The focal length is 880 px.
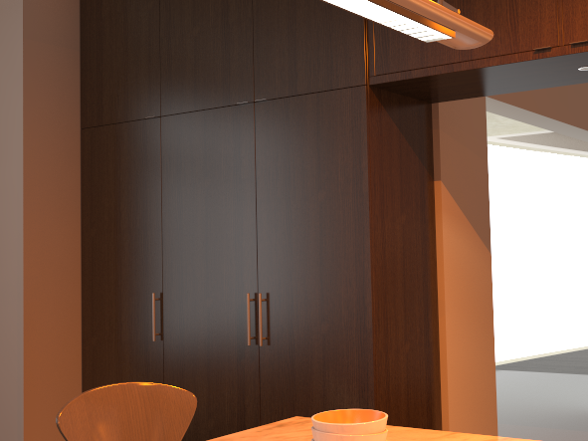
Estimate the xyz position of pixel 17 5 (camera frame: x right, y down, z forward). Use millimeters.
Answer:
(-1518, -1181, 4860)

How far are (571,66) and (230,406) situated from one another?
2.28 meters

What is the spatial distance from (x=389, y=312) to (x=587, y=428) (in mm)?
3510

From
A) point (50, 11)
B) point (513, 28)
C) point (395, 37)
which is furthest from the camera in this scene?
point (50, 11)

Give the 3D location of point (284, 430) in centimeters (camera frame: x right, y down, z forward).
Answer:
(-3, 54, 227)

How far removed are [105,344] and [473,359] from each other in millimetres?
2011

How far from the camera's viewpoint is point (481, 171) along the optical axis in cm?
486

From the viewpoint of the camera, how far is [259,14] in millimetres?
4356

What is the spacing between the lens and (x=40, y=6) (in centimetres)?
493

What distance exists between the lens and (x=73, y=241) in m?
5.04

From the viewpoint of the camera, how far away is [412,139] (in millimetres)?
4314

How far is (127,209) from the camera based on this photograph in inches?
192

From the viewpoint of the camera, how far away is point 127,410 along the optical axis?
88.3 inches

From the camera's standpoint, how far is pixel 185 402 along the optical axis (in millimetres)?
2346

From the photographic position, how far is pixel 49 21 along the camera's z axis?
497 centimetres

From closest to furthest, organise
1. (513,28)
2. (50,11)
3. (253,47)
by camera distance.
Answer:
1. (513,28)
2. (253,47)
3. (50,11)

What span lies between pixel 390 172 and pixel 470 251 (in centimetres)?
85

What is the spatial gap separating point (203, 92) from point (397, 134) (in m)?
1.06

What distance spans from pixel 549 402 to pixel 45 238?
511 cm

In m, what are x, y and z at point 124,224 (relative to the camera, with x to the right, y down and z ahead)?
(-0.93, 0.02, 4.88)

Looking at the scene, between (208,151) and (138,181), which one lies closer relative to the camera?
(208,151)

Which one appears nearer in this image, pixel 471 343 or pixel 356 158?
pixel 356 158
